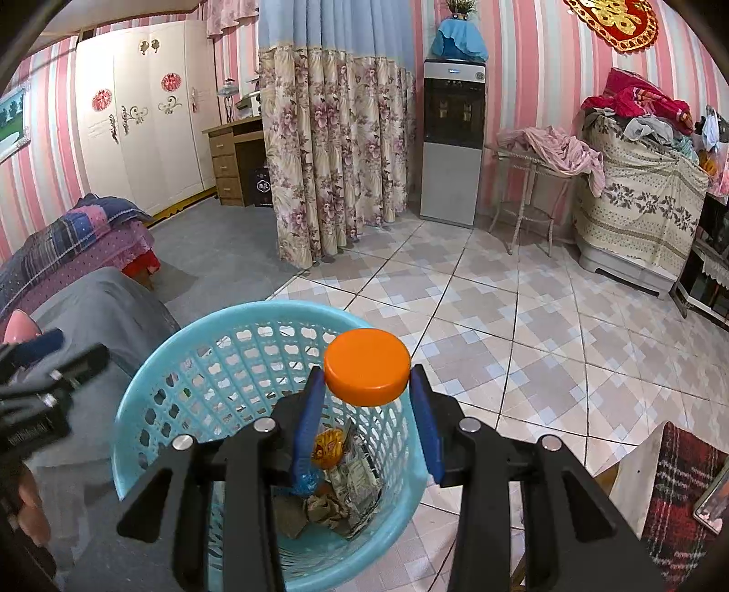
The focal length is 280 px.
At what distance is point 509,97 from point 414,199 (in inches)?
38.80

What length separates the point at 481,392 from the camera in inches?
28.35

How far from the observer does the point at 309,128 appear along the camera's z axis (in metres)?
0.878

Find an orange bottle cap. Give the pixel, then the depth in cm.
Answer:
(367, 367), 11.7 cm

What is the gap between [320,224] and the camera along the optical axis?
3.781 ft

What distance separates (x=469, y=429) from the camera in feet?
0.235

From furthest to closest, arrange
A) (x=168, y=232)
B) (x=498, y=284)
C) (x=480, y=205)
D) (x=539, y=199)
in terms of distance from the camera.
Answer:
1. (x=168, y=232)
2. (x=480, y=205)
3. (x=539, y=199)
4. (x=498, y=284)

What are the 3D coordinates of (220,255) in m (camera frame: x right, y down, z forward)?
(-0.823, -0.249, 1.435)

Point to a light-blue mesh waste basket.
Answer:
(192,360)

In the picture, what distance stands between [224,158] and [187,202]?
0.832 m

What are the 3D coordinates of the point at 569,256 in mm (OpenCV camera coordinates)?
(1216, -257, 1343)

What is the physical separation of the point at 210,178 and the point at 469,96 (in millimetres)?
2610

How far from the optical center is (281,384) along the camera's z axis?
12.15 inches

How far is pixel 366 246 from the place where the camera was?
4.660 feet

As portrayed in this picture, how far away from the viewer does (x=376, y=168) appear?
1268mm

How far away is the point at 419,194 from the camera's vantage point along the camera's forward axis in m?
1.739

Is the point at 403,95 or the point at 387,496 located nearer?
the point at 387,496

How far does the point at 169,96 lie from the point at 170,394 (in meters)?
3.023

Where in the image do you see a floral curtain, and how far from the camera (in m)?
(337, 150), 1.038 m

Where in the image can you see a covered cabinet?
[638,201]

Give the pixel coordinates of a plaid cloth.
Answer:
(679, 492)

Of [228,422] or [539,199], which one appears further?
[539,199]
